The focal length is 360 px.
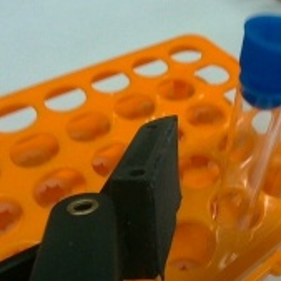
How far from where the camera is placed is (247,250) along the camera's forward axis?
0.117 m

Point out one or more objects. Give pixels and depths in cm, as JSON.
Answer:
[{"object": "tube", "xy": [258, 125], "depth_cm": 9.2}]

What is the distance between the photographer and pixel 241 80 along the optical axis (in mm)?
86

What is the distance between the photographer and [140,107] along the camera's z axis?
6.70 inches

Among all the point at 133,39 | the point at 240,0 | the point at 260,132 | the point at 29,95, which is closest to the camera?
the point at 260,132

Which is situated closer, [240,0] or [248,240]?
[248,240]

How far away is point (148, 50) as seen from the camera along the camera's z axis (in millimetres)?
197

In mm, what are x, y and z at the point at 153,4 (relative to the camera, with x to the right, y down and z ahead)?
(13, -126, 337)

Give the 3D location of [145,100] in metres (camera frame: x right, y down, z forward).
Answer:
(0.003, -0.019, 0.171)

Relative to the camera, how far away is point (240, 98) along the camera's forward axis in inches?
3.56

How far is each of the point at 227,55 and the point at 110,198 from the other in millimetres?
138

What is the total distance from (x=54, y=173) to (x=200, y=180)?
2.15 inches

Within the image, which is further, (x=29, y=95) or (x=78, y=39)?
(x=78, y=39)

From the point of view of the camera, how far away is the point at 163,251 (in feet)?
0.275

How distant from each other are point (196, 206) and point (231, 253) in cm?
2.1

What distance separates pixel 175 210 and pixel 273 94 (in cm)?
3.9

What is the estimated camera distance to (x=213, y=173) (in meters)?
0.140

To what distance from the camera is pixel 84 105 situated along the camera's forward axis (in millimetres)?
169
